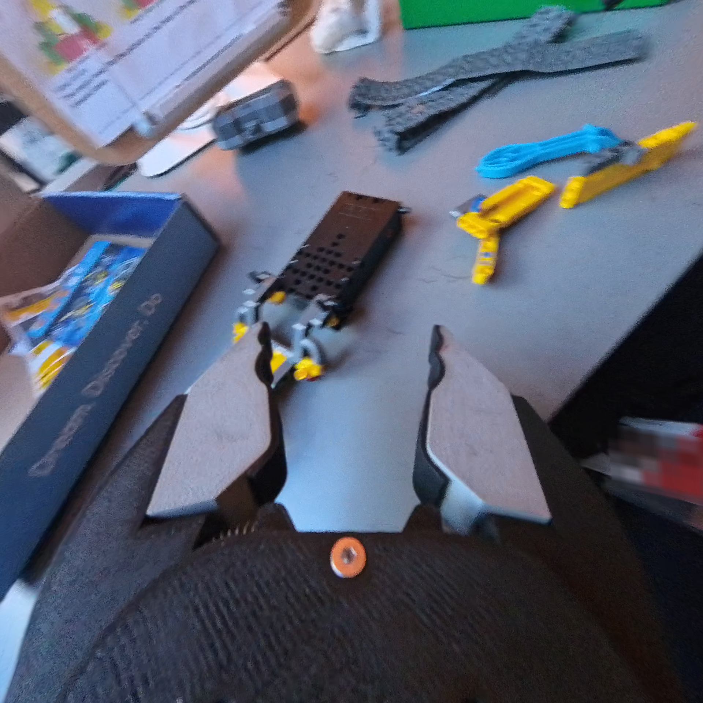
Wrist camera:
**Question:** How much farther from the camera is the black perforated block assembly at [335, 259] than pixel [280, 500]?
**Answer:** 30 mm

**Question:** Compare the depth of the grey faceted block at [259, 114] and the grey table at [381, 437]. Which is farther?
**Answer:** the grey faceted block

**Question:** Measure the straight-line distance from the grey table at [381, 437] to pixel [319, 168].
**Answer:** 283 mm

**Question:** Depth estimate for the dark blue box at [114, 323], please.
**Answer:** 225 mm

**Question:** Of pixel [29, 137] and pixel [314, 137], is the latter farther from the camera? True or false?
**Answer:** false

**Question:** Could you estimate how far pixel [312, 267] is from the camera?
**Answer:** 219 mm

